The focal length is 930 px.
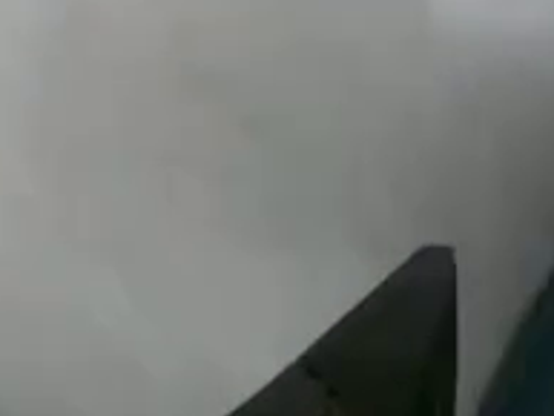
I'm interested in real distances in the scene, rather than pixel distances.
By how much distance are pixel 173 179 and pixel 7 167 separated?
2.6 cm

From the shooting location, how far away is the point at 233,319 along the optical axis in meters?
0.164

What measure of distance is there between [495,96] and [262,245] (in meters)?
0.046

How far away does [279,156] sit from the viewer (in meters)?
0.155

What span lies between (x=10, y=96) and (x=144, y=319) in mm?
43

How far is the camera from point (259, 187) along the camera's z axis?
157 millimetres

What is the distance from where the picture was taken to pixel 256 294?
162 millimetres

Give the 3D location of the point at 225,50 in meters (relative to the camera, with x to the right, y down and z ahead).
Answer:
(-0.008, -0.025, 0.151)

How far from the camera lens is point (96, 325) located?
0.543 ft

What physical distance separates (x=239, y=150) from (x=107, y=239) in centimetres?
2.6

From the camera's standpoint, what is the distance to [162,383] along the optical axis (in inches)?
6.60

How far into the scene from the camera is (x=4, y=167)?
0.520 feet

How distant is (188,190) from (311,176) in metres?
0.020

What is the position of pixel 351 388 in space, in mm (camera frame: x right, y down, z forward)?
(6, 14, 72)

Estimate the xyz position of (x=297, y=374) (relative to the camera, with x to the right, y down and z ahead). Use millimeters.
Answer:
(2, 13, 75)

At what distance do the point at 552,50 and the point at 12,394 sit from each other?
0.354 ft

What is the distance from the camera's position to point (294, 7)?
14.8 cm

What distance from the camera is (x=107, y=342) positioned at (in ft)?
0.546
